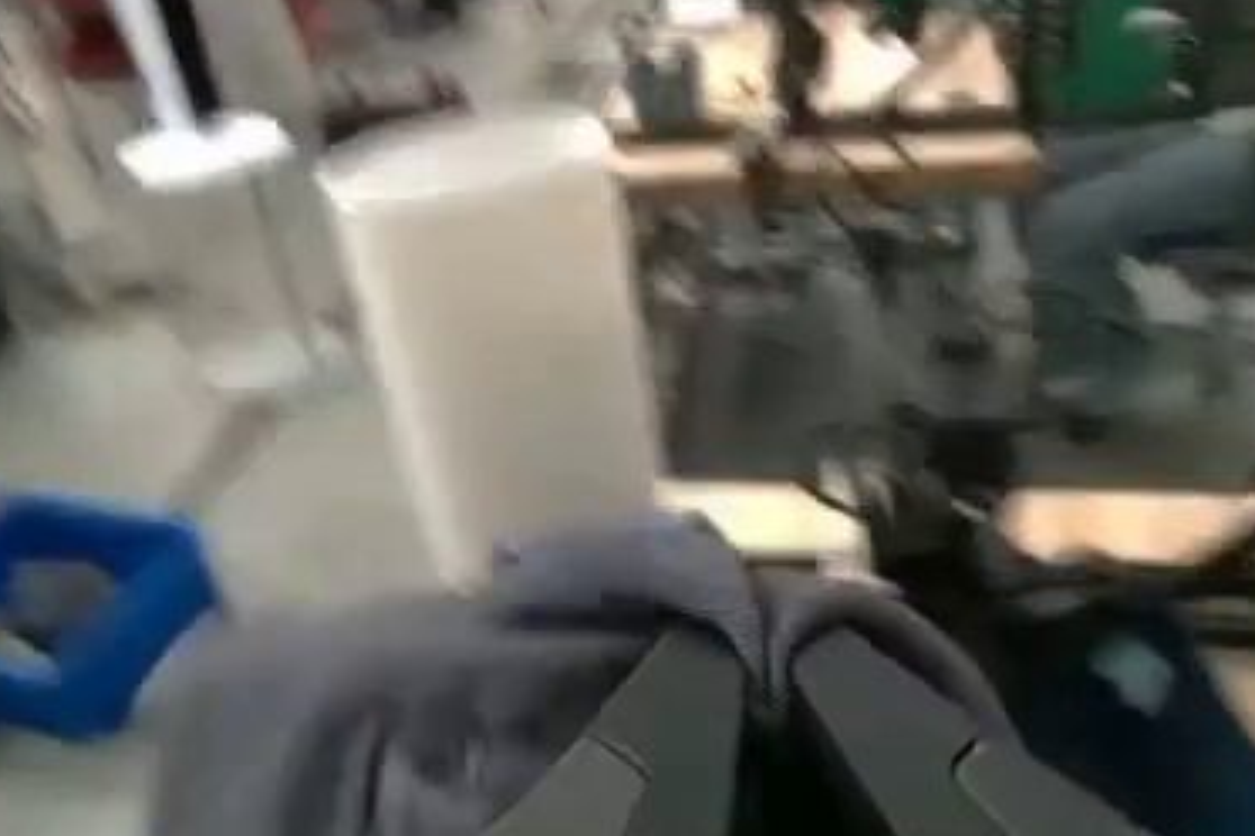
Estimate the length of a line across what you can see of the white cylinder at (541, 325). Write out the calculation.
Physical size ≈ 14.7 cm
Endpoints: (376, 370), (633, 301)
Size in the image = √((633 − 376)² + (370 − 301)²) = 266 px
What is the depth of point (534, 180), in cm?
54.1
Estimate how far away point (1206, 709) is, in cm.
60.1
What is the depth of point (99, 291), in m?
3.76
